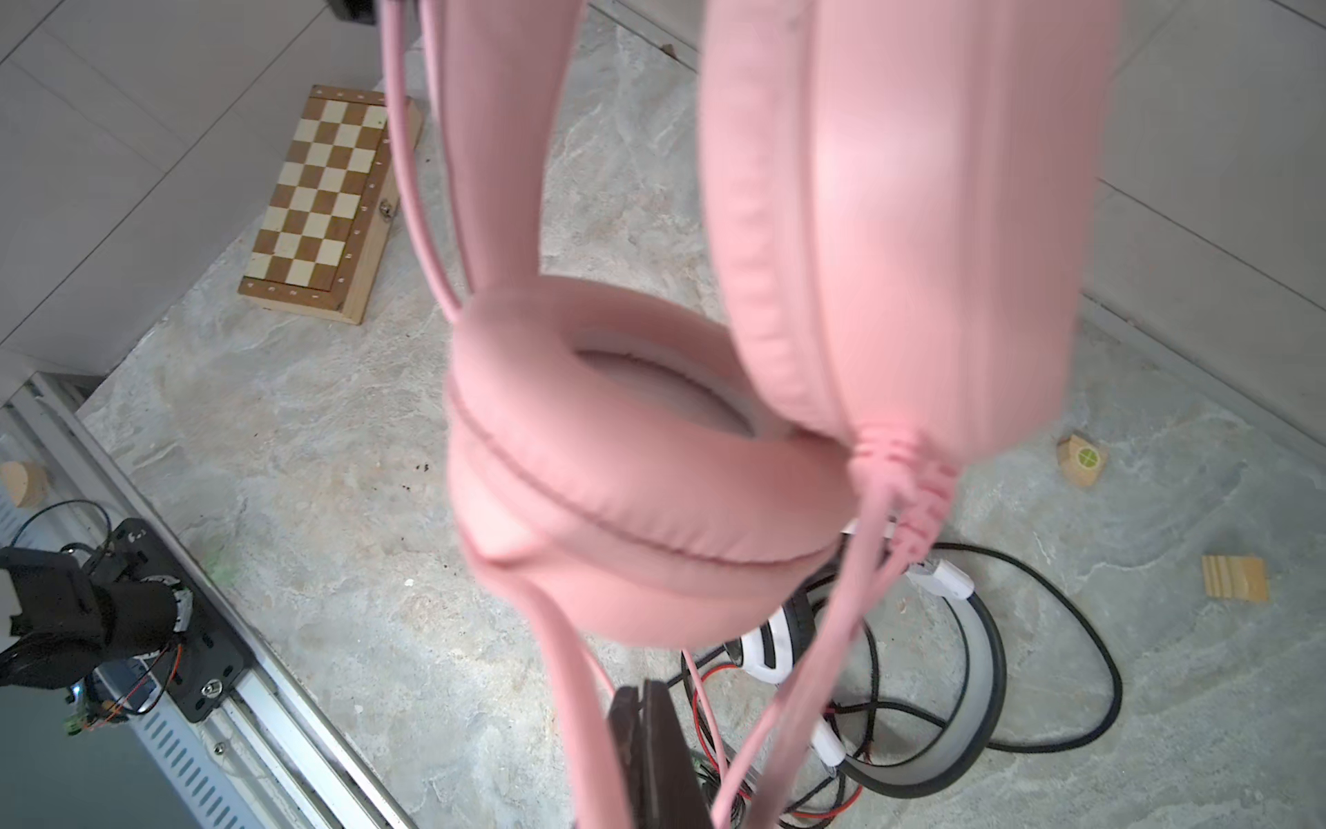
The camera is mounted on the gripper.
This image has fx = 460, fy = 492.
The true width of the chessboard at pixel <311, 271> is 0.13 m.
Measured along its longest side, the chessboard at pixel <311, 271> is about 0.24 m.
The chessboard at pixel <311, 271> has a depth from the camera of 0.48 m.
